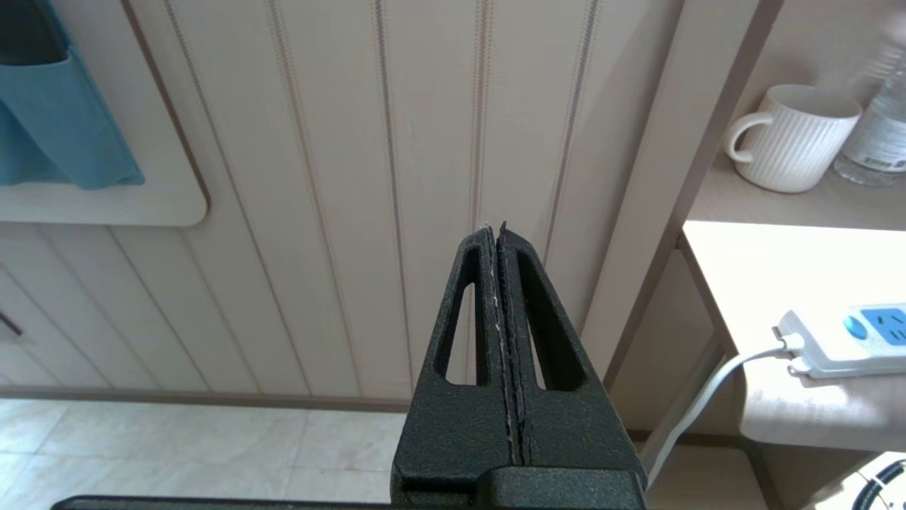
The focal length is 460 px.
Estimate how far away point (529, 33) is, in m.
0.496
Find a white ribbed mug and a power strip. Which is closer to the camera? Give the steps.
White ribbed mug: pixel (803, 119), depth ≈ 44.0 cm
Power strip: pixel (853, 335), depth ≈ 32.4 cm
Comparison: 32.4 < 44.0
Closer: power strip
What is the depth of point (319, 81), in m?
0.539
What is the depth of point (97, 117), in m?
0.554
